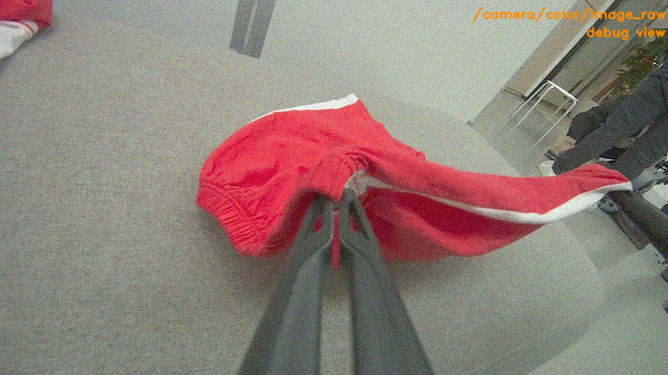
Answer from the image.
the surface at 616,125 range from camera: 2171 mm
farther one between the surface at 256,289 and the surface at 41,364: the surface at 256,289
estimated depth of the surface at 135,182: 201 mm
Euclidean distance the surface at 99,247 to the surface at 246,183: 102 mm
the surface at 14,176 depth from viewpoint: 166 mm
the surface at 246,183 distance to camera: 218 mm
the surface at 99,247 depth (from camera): 167 mm
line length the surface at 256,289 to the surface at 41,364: 117 mm
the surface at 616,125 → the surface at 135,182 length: 3138 mm
